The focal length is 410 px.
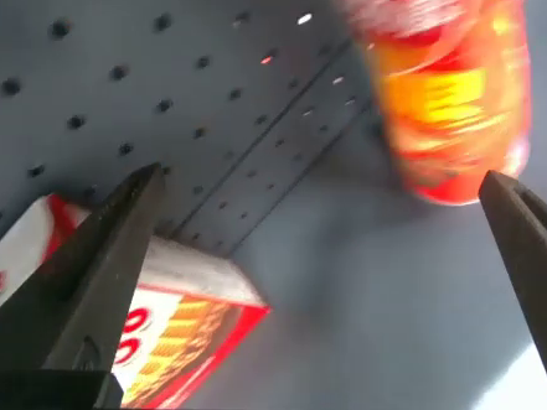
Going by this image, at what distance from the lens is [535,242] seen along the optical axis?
0.307 ft

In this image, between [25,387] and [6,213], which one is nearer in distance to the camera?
[25,387]

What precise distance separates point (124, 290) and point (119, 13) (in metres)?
0.100

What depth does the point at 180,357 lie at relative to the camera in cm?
21.1

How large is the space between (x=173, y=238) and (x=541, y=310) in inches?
7.21

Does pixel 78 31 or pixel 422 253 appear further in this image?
pixel 422 253

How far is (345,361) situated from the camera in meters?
0.221

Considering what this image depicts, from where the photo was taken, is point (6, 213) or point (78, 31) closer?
point (78, 31)

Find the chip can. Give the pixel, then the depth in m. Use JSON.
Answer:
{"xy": [453, 89], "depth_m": 0.153}

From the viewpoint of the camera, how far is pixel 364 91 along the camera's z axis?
0.817 ft

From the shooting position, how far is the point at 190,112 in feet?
0.612

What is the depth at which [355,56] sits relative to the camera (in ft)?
0.739

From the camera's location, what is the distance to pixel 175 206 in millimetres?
217

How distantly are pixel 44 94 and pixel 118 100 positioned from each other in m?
0.026

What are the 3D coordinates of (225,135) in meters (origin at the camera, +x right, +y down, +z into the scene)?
(-0.024, -0.035, 0.206)

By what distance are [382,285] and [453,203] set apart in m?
0.058

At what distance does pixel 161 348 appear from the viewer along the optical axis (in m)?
0.192

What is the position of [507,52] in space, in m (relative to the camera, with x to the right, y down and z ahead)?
(0.088, -0.057, 0.148)
